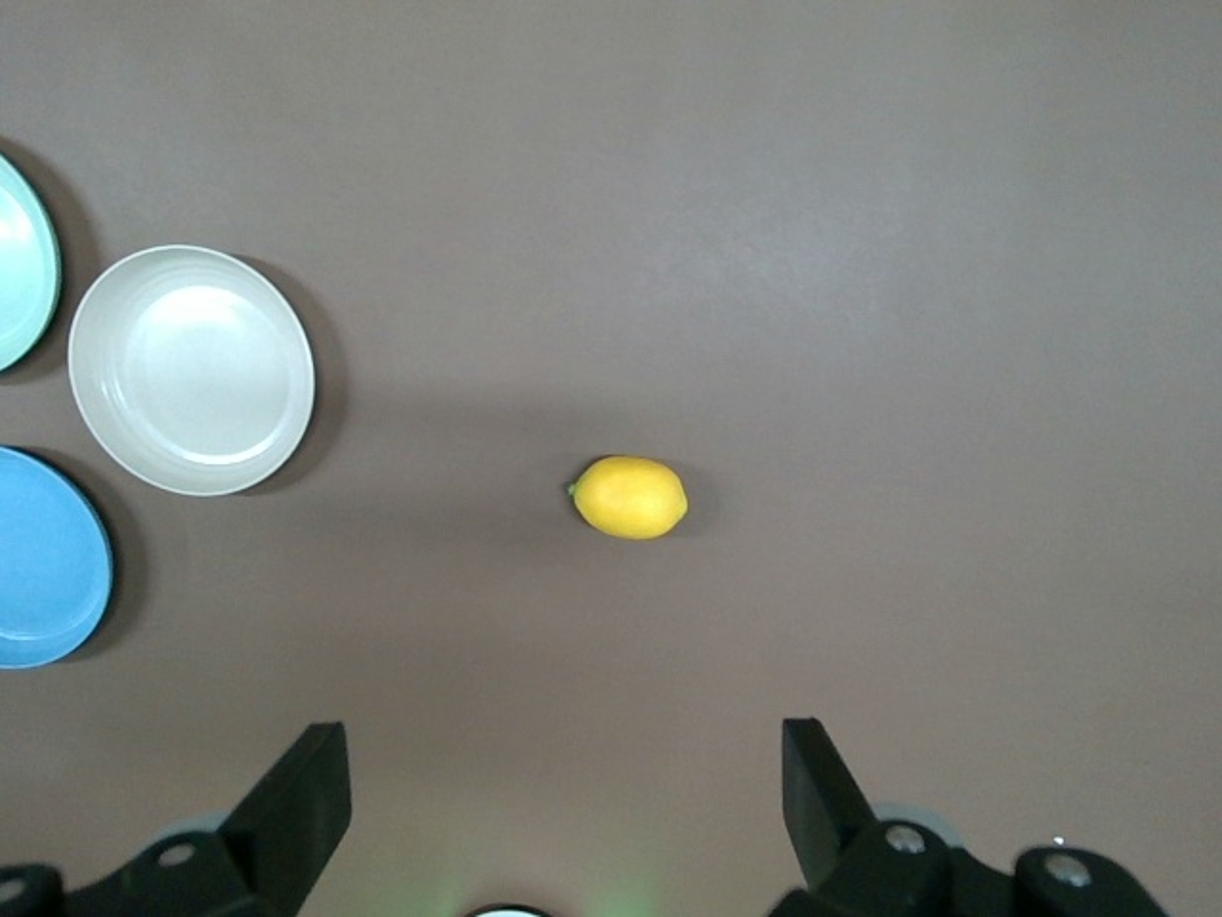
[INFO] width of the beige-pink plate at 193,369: 7.8 inches.
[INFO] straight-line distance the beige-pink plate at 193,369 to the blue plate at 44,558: 8.7 inches.
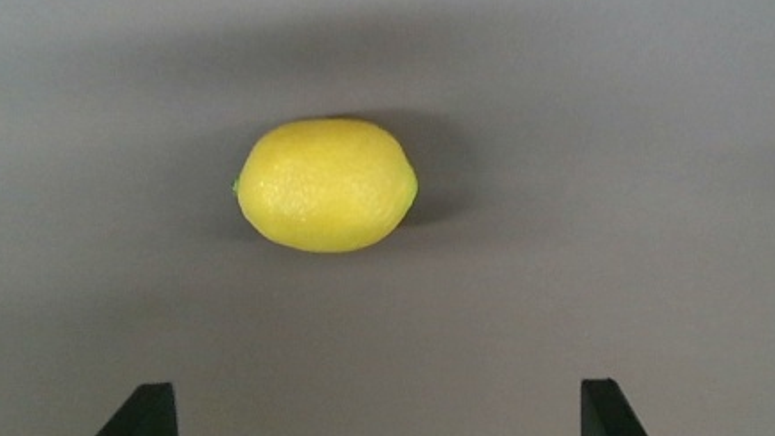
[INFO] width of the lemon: 3.5 inches.
